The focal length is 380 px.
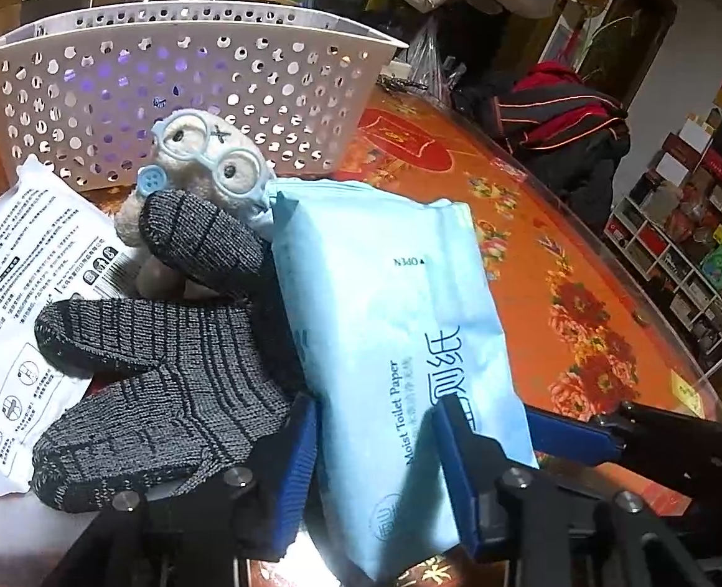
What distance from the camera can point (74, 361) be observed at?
0.124 m

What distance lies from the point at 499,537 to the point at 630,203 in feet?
9.669

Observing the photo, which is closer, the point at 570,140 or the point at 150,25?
the point at 150,25

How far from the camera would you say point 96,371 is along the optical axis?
13.0 centimetres

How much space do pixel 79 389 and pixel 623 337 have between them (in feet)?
1.218

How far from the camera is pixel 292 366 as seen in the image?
145 mm

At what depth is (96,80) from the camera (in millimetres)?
152

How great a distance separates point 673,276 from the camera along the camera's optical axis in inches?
76.05

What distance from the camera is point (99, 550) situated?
49mm

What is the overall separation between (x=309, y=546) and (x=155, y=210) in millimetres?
135

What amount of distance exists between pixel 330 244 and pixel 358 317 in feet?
0.081

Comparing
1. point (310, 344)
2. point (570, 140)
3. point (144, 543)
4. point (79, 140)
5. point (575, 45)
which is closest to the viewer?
point (144, 543)

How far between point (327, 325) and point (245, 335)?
0.057 m

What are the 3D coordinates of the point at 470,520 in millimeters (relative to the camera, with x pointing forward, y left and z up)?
(68, -23, -48)

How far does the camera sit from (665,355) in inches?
10.67

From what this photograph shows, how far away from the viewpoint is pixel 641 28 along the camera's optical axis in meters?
1.674

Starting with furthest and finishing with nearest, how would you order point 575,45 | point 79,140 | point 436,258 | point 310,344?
point 575,45, point 79,140, point 436,258, point 310,344

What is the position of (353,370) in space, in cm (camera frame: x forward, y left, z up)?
(11.1, 0.2, -2.3)

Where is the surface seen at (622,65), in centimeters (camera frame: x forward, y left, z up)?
(193.4, -188.0, 170.3)

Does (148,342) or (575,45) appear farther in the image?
(575,45)

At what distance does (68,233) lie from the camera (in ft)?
0.473

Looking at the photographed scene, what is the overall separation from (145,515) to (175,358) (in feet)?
0.282

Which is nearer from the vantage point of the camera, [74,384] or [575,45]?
[74,384]
